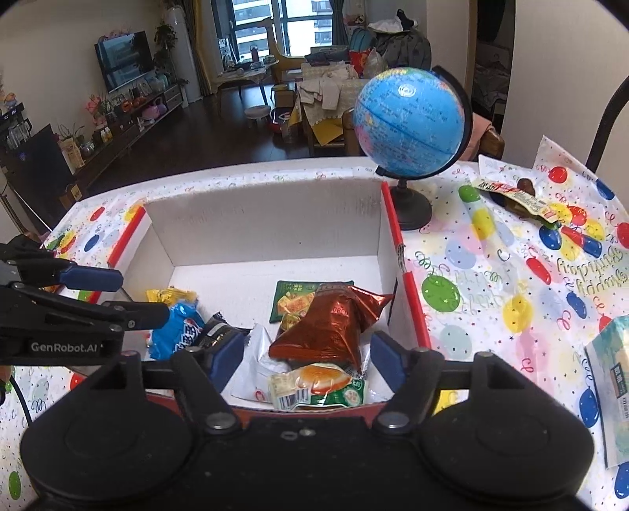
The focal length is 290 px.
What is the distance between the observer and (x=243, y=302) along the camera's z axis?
32.5 centimetres

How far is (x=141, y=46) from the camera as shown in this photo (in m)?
2.63

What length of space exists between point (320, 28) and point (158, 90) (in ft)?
8.48

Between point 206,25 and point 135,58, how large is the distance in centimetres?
135.4

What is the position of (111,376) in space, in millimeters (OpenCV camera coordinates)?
(-59, 33, 69)

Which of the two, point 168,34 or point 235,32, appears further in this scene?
point 235,32

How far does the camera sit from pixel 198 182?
52.5 cm

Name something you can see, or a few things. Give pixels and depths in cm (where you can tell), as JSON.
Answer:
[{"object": "blue snack bag", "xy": [179, 332], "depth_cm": 25.7}, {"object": "teal packet", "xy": [609, 388]}, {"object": "green packet", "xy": [302, 298]}, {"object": "snack wrapper", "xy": [518, 198], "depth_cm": 36.1}, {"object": "blue globe", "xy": [409, 122], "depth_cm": 26.0}, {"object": "shiny brown bag", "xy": [334, 324], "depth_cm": 21.4}]

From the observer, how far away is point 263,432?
0.05 metres

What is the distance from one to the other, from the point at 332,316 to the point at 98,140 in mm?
3229

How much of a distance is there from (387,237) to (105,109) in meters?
3.47

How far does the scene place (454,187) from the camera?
40.6cm

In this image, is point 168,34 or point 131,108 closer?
point 131,108

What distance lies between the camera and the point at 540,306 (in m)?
0.26

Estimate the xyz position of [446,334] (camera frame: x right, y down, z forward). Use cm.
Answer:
(14.1, 6.8, 27.3)

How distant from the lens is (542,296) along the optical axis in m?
0.26

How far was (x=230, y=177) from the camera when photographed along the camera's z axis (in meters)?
0.52

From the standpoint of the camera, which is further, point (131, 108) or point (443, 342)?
point (131, 108)
